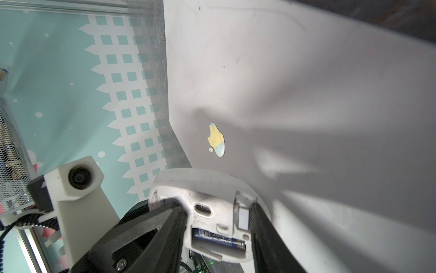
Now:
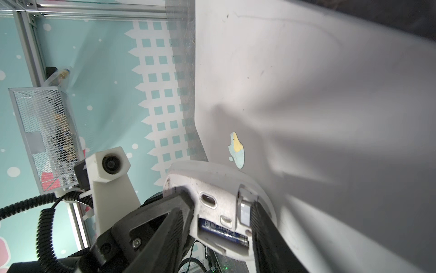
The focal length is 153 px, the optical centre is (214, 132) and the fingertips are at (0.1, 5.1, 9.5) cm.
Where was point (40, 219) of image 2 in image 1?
out of view
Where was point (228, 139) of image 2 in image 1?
[207, 131]
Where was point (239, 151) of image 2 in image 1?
[220, 142]
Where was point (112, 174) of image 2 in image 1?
[82, 189]
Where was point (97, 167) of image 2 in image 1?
[63, 183]
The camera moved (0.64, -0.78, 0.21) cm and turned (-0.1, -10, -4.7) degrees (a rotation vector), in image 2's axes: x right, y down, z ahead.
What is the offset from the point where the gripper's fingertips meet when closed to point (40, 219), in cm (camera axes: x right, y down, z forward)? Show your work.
In image 1: out of view, so can't triangulate
Depth by eye ≈ 15.0 cm
Right of the camera ≈ -17.1 cm
Down from the camera ≈ 8.1 cm
Offset = (right, down, depth) − fingertips = (-17.1, 8.1, 15.0) − (0.1, 5.1, 9.5) = (-17.2, 3.0, 5.5) cm
Would closing now pinch that exact spot? no
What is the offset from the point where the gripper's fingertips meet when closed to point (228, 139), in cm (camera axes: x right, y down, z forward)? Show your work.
In image 1: (207, 131)
Lens distortion: small
Without the rotation = (207, 131) rotated by (0.1, 10, 4.7) degrees = (234, 131)
Disparity in y = 131 − 139 = -8 px, too small to triangulate
Depth by eye ≈ 16.5 cm
Right of the camera = (x − centre x) × depth / focal length = (228 − 214) × 16.5 / 153 = 1.5 cm
Down from the camera = (y − centre y) × depth / focal length = (139 − 132) × 16.5 / 153 = 0.8 cm
Offset = (right, down, depth) − fingertips = (1.5, 0.8, 16.5) − (0.1, 5.1, 9.5) = (1.4, -4.3, 7.0) cm
Would closing now pinch that exact spot? no
